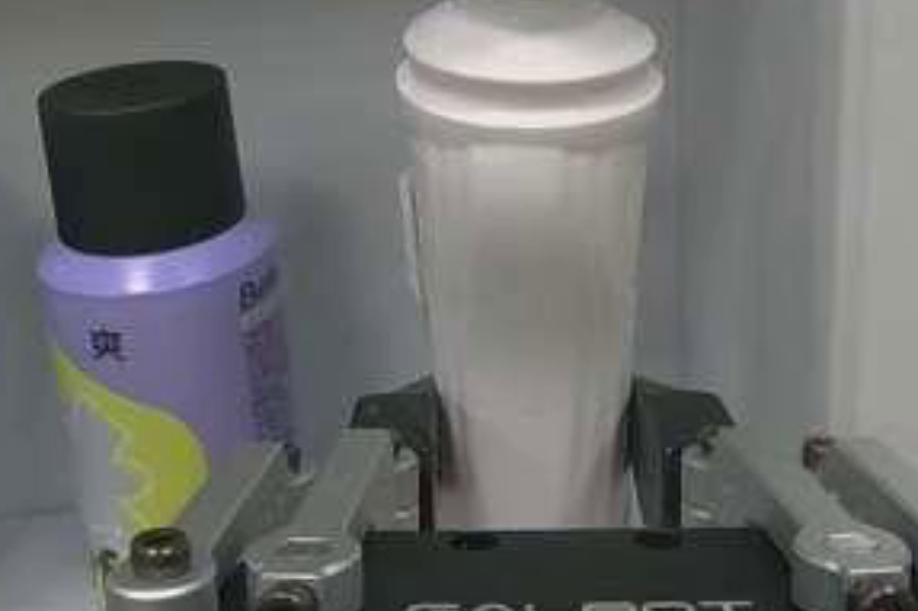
How wide is the black cap where the fingers would close on it (centimetres)? Digits only.
Answer:
3.3
How far back from the lens is the black cap (centimetres)? Digits only.
Answer:
22.1
